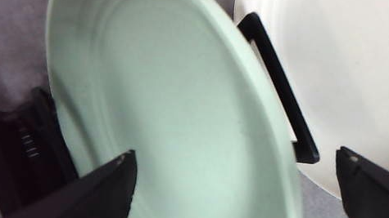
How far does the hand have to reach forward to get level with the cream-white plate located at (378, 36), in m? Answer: 0.105 m
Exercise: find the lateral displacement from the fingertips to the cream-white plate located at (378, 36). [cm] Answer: Right 8.5 cm
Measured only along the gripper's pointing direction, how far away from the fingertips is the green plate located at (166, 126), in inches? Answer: 2.9 in
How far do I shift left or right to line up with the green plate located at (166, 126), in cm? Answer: Left 3.9 cm
